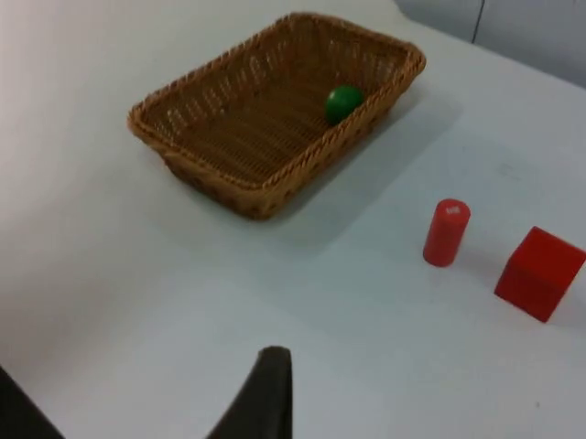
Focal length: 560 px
The camera depth at the spot at (474, 424) is 0.41 m.
The estimated depth of the spot at (354, 208) from the camera is 0.56 m.
The camera depth at the spot at (398, 373) is 0.44 m.
The camera sees the spot at (488, 305) at a depth of 0.48 m.
